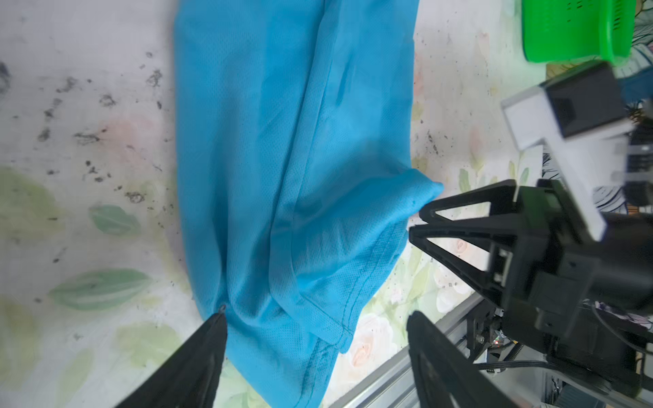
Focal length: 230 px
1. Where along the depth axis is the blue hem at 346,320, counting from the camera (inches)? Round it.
I'd say 7 in.
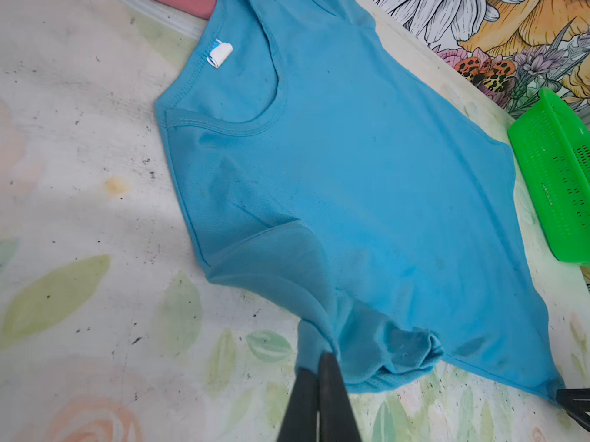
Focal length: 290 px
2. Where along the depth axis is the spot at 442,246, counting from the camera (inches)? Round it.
I'd say 14 in.
